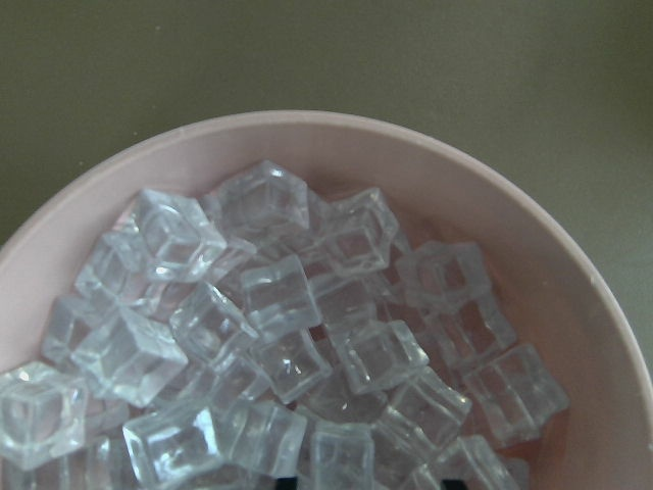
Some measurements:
(1) Identify the one closer to the camera: point (61,436) or the ice near (275,306).
Solution: Point (61,436).
(2) Which object lies further away from the lens, point (314,289) or point (261,27)?
Solution: Point (261,27).
(3) What's the camera-distance offset of point (317,69) beyond point (113,172)? (in cm) Roughly is fine.
Solution: 10 cm.
(4) how far between point (569,322) and the ice near (275,306)
(in cm) Roughly is fine.
Solution: 10 cm.
(5) Find the distance between point (479,385) and the camera. (in cm) Roughly is fine.
Solution: 17 cm.
